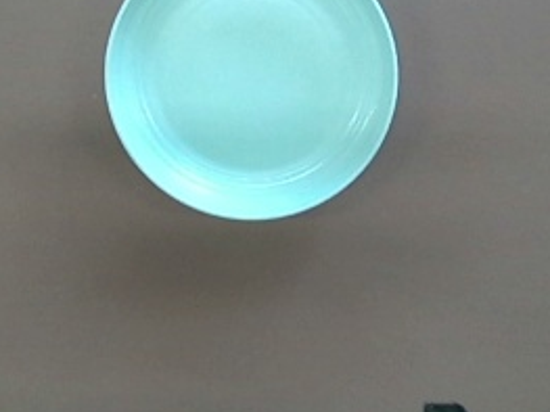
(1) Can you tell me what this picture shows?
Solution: A round, pale turquoise dish sits on a plain brownish-grey surface, partly cut off by the top of the picture, with a small dark object at the bottom edge.
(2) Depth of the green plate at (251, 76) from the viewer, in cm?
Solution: Looks like 55.9 cm.
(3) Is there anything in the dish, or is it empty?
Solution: The part of the dish in view is empty.
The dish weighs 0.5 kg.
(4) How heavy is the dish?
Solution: 0.5 kg
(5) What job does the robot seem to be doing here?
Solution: It isn't clear from this picture, though it may be about to pick up the dish or put something in it.
